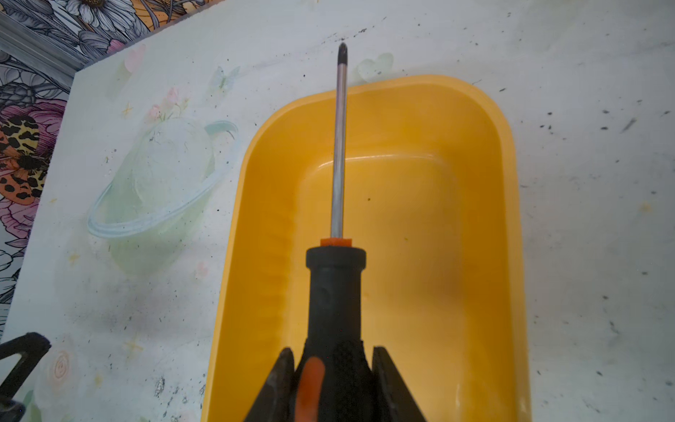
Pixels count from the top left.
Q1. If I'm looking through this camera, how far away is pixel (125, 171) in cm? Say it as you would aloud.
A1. thirty-five centimetres

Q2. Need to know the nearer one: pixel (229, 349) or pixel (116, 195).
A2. pixel (229, 349)

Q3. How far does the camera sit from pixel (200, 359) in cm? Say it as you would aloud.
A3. twenty-three centimetres

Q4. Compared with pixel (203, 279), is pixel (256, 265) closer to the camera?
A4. yes

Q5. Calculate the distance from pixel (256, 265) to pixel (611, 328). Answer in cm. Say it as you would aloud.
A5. twenty-two centimetres

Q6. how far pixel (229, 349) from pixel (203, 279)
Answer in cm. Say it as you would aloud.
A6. twelve centimetres

